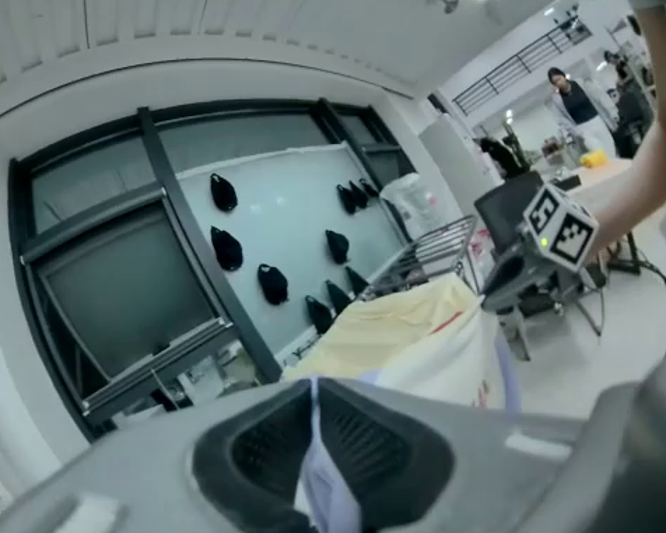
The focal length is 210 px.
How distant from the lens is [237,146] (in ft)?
4.39

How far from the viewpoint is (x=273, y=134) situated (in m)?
1.57

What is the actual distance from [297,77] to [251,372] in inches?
88.38

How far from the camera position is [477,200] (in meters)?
1.25

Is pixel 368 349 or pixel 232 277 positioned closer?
pixel 368 349

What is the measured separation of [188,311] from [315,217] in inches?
40.66

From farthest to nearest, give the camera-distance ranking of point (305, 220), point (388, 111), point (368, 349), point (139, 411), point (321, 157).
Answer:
point (388, 111)
point (321, 157)
point (305, 220)
point (139, 411)
point (368, 349)

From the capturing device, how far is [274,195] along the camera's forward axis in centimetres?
134.8

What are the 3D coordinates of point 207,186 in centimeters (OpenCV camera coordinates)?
(-73.9, -48.9, 109.3)

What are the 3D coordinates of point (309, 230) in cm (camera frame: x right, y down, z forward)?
(-15.6, -25.2, 143.3)

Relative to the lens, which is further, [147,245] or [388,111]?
[388,111]

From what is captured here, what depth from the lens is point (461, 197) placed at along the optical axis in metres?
2.28

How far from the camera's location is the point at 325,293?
137.1cm

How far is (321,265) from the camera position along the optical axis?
4.626 feet

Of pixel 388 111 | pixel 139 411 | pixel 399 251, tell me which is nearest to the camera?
pixel 139 411

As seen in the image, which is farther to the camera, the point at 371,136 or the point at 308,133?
the point at 371,136

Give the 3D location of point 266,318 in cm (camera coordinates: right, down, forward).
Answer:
(-36.4, 28.8, 110.5)

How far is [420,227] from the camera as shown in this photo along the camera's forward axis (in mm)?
1363

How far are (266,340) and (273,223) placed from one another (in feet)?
2.36

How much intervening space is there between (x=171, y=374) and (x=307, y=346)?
29.23 inches

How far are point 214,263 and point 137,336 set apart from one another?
0.61 metres

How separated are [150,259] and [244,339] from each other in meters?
0.67

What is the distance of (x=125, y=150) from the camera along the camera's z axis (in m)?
0.88
